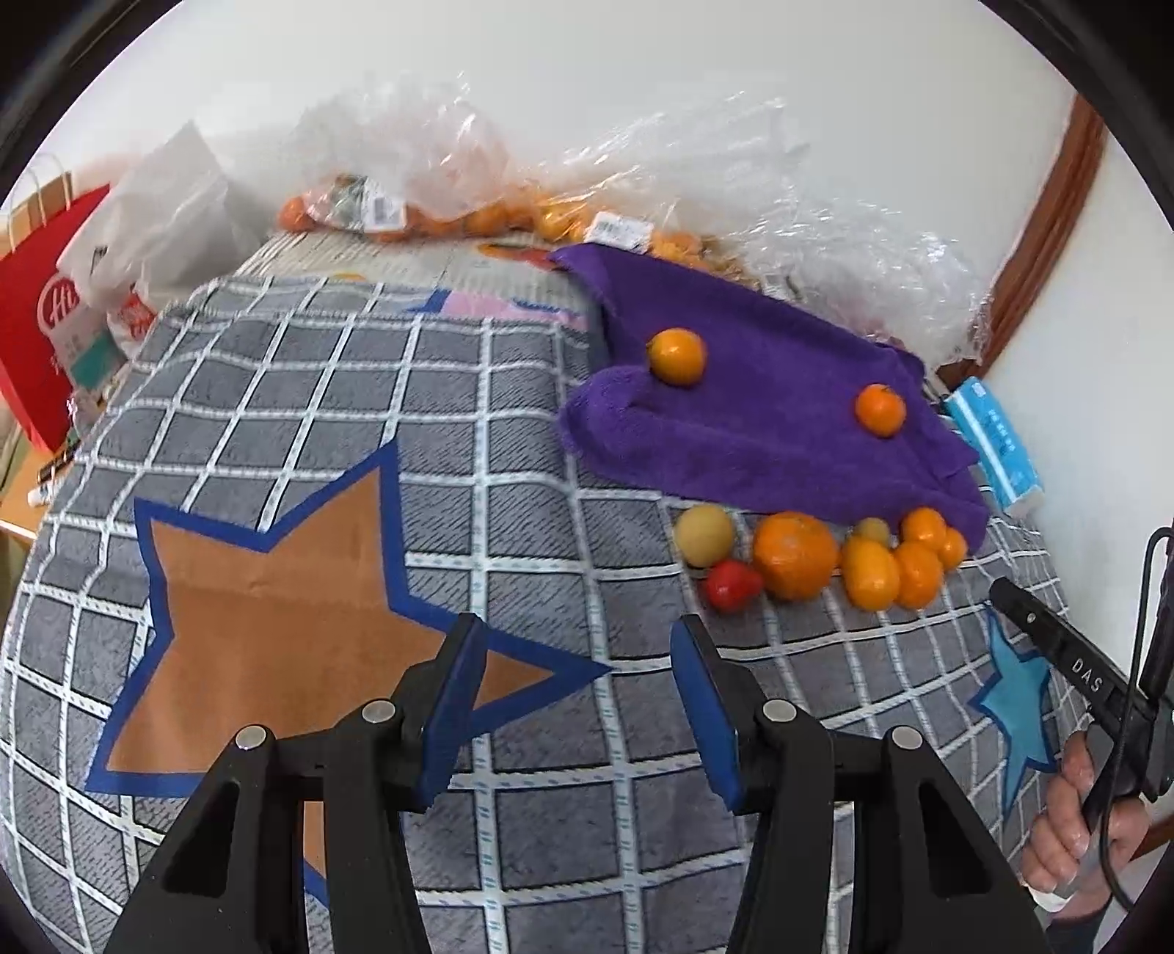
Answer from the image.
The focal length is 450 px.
Pushing the grey checked cloth at (580,829) to the yellowish fruit at (703,531) moves it, in depth from the camera, farther
The depth of the purple towel at (658,439) relative to the grey checked cloth at (580,829), from the camera's perspective: farther.
The way the grey checked cloth at (580,829) must go, vertically in the frame, to land at the yellowish fruit at (703,531) is up.
Toward the grey checked cloth at (580,829), the purple towel at (658,439) must move in the image in this vertical direction: down.
